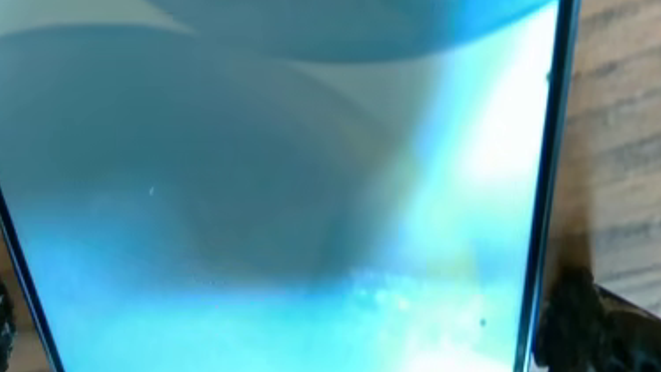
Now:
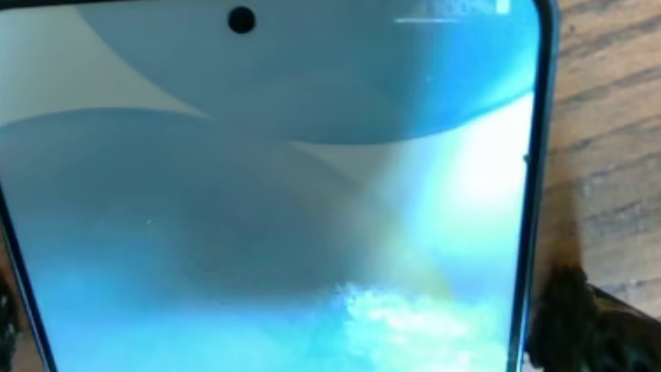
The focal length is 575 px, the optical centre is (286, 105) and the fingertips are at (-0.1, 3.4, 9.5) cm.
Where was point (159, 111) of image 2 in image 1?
[145, 27]
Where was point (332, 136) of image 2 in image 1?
[335, 54]
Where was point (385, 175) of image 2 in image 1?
[395, 99]
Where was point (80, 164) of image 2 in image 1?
[59, 89]
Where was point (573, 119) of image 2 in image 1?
[599, 39]
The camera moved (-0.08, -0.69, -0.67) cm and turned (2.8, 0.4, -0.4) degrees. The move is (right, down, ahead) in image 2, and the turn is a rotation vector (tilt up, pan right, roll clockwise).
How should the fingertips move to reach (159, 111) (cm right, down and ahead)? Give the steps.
In image 1: (145, 27)
Lens distortion: small
Corrected for the turn = (145, 27) rotated by (-2.8, -0.4, 0.4) degrees = (142, 54)
Shift in y = 54 - 111 = -57 px
Pixels from centre = 54 - 105 = -51 px
Depth = (focal length * move down - pixels from centre * move ahead) / shift = (575 * (-0.69) - (-51) * (-0.67)) / (-57) = (-396.75 - 34.17) / (-57) = -430.92 / (-57) = 7.6 cm
Right of the camera = (x - centre x) * depth / focal length = (159 - 286) * 7.6 / 575 = -1.7 cm
Down from the camera = (y - centre y) * depth / focal length = (111 - 105) * 7.6 / 575 = 0.1 cm
From the fingertips = (right, down, depth) - fingertips = (-1.7, 0.1, 7.6) - (-0.1, 3.4, 9.5) = (-1.6, -3.3, -1.9) cm
Would closing now pinch that exact spot? no
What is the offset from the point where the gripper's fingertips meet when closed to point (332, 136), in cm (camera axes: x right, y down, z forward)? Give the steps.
In image 1: (335, 54)
Lens distortion: small
Corrected for the turn = (335, 54) rotated by (-2.8, -0.4, 0.4) degrees = (331, 83)
Shift in y = 83 - 136 = -53 px
Pixels from centre = 83 - 105 = -22 px
Depth = (focal length * move down - pixels from centre * move ahead) / shift = (575 * (-0.69) - (-22) * (-0.67)) / (-53) = (-396.75 - 14.74) / (-53) = -411.49 / (-53) = 7.8 cm
Right of the camera = (x - centre x) * depth / focal length = (332 - 286) * 7.8 / 575 = 0.6 cm
Down from the camera = (y - centre y) * depth / focal length = (136 - 105) * 7.8 / 575 = 0.4 cm
From the fingertips = (right, down, depth) - fingertips = (0.6, 0.4, 7.8) - (-0.1, 3.4, 9.5) = (0.7, -3.0, -1.7) cm
Would closing now pinch that exact spot? no
